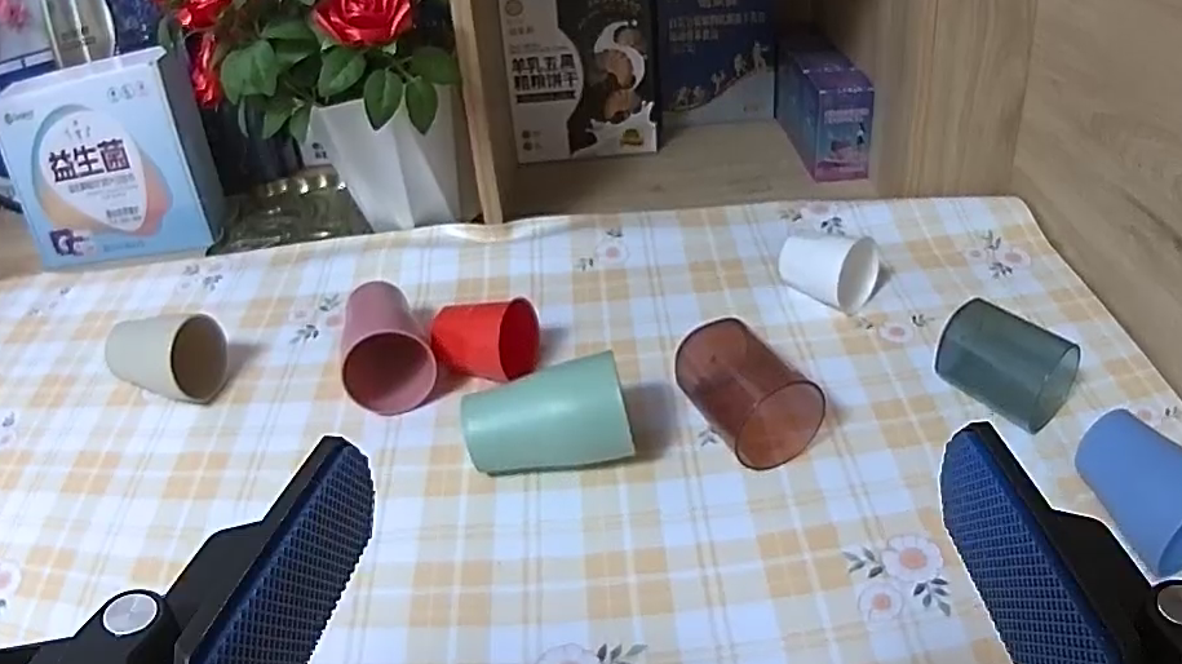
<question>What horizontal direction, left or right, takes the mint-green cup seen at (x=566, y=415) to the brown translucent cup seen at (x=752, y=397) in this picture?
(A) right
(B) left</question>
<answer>(A) right</answer>
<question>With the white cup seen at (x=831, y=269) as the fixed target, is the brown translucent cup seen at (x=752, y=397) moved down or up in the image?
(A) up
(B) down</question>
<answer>(A) up</answer>
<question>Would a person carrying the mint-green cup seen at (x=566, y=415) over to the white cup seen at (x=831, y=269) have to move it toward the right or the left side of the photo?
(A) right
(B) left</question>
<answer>(A) right</answer>
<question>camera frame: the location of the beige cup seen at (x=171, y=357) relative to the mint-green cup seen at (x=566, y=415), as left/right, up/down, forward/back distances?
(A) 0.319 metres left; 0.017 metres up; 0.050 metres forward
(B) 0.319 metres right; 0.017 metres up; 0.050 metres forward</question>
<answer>(A) 0.319 metres left; 0.017 metres up; 0.050 metres forward</answer>
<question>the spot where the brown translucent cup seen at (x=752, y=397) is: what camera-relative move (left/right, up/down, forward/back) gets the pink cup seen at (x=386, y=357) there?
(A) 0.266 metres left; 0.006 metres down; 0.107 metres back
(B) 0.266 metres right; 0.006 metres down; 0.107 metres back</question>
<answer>(B) 0.266 metres right; 0.006 metres down; 0.107 metres back</answer>
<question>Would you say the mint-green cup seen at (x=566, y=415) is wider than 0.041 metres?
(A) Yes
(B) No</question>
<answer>(A) Yes</answer>
